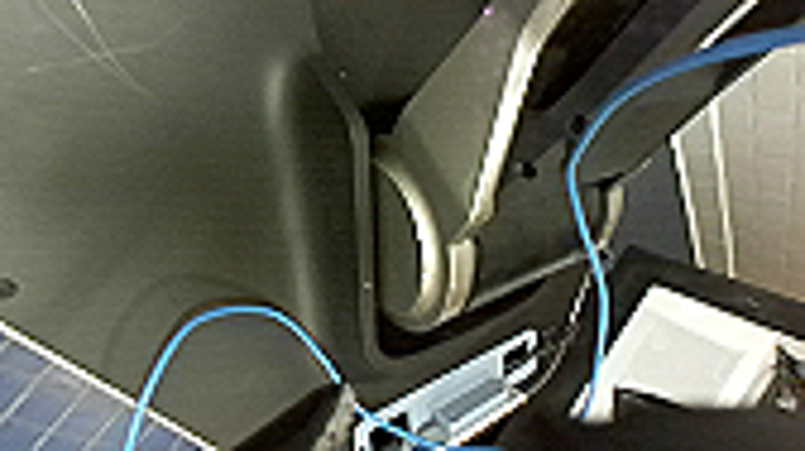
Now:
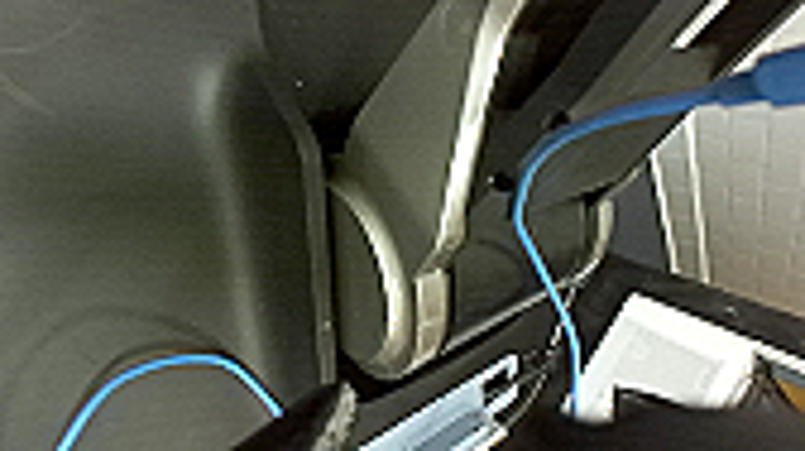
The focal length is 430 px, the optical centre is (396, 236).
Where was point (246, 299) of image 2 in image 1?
[300, 262]
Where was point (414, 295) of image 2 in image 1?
[447, 260]
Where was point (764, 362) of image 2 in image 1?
[785, 354]
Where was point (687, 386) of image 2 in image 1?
[706, 376]
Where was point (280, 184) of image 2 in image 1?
[333, 162]
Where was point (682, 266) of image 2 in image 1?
[706, 259]
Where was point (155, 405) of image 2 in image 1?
[225, 349]
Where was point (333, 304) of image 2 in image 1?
[374, 265]
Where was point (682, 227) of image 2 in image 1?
[706, 222]
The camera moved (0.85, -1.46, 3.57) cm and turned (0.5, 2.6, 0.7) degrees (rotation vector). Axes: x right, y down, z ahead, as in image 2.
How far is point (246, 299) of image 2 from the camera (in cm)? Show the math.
In image 1: (300, 262)
Lens distortion: small
Corrected for the turn = (300, 262) rotated by (-0.5, -2.6, -0.7) degrees = (280, 267)
Shift in x = 280 - 246 = 34 px
Pixels from centre = 280 - 396 = -116 px
Depth = (focal length × move right - pixels from centre × move ahead) / shift = (430 × 0.85 - (-116) × 3.57) / 34 = (365.5 - (-414.12)) / 34 = 779.62 / 34 = 22.9 cm
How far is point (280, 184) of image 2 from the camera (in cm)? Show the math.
In image 1: (333, 162)
Lens distortion: small
Corrected for the turn = (333, 162) rotated by (-0.5, -2.6, -0.7) degrees = (312, 166)
Shift in x = 312 - 280 = 32 px
Pixels from centre = 312 - 396 = -84 px
Depth = (focal length × move right - pixels from centre × move ahead) / shift = (430 × 0.85 - (-84) × 3.57) / 32 = (365.5 - (-299.88)) / 32 = 665.38 / 32 = 20.8 cm
